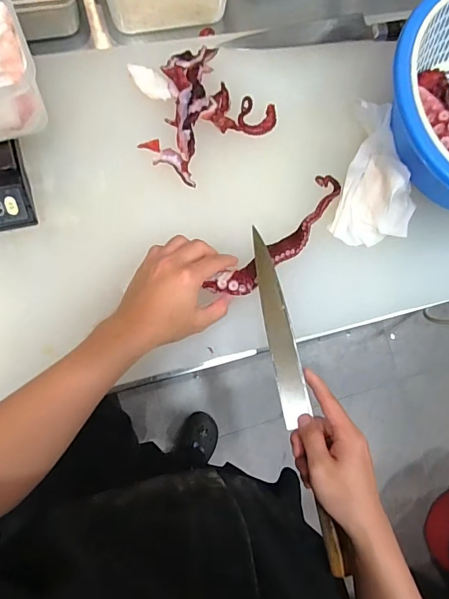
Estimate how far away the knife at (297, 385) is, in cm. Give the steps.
Edges: (252, 229), (343, 578)
Physical size parallel to the image plane ≈ 38.2 cm
Size in pixels = sqrt((343 - 252)^2 + (578 - 229)^2) = 361 px
Focal length ≈ 410 px
Depth = focal length * physical size / size in pixels = 410 * 38.2 / 361 = 43.4 cm
